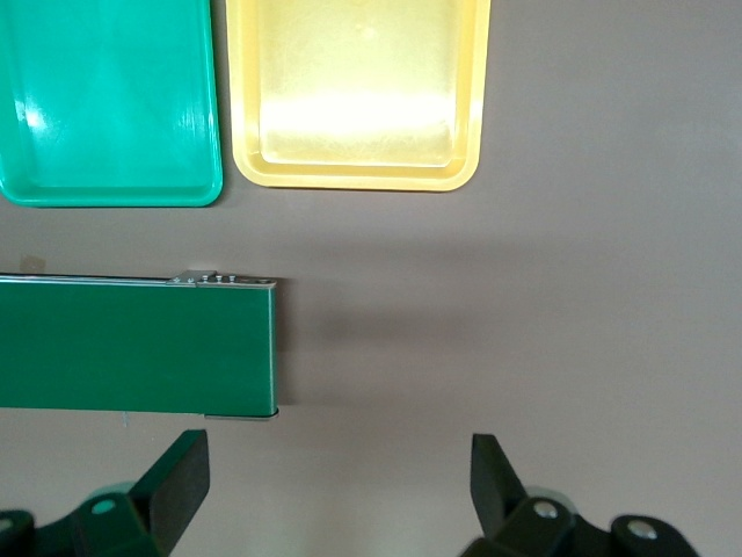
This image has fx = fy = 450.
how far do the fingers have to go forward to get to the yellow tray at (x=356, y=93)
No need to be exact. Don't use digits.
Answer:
three hundred fifty-four millimetres
